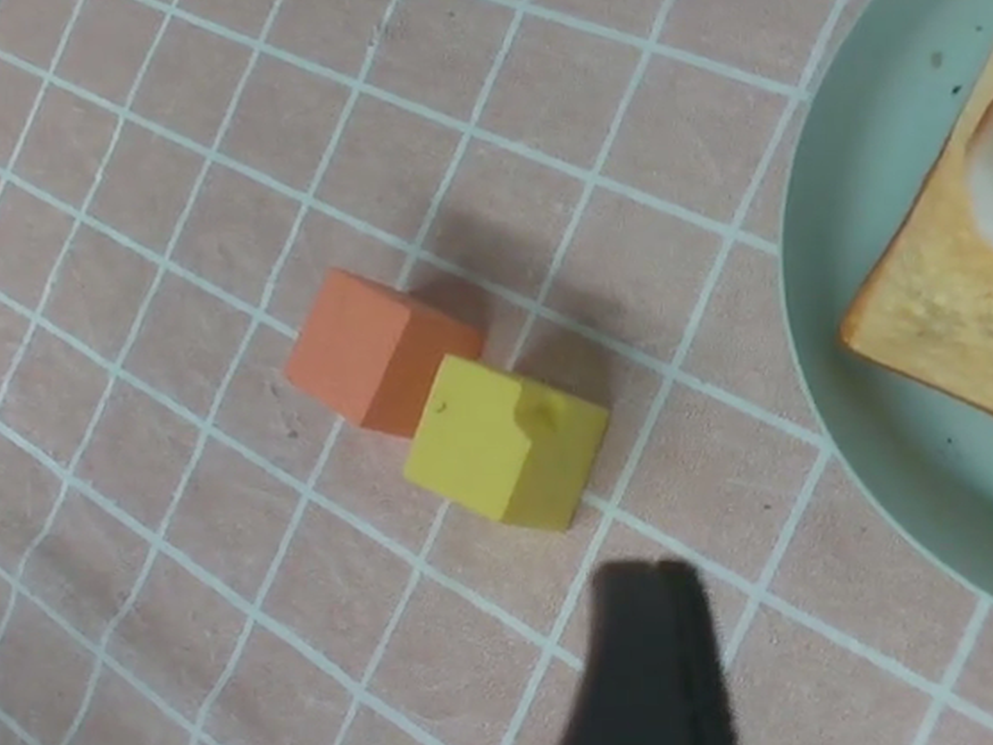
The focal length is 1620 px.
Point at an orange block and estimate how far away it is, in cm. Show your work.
Position in the image: (374, 338)
Endpoints: (351, 420), (412, 296)
Size in the image = √((412 - 351)² + (420 - 296)²) = 138 px
True size ≈ 3.7 cm
Depth = focal length · true size / size in the image = 1620 · 3.7 / 138 = 43.4 cm
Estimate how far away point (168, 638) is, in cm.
50.8
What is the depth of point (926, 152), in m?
0.397
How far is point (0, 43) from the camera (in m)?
0.626
